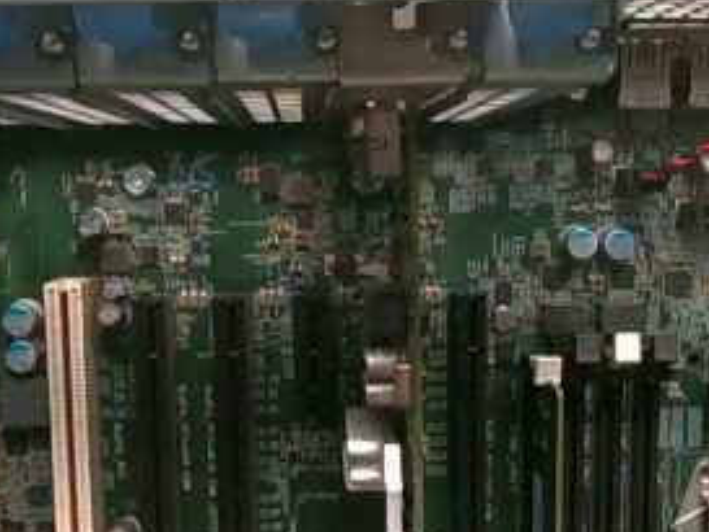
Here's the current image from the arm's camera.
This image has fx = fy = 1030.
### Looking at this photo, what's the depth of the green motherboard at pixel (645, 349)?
25.8 cm.

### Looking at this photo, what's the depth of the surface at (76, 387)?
25.3 cm.

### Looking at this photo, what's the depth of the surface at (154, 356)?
25.9 cm.

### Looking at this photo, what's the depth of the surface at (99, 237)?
26.4 cm.

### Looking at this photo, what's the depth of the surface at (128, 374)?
26.7 cm.

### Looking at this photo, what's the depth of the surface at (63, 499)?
25.5 cm.

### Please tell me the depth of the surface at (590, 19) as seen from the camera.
15.4 cm.

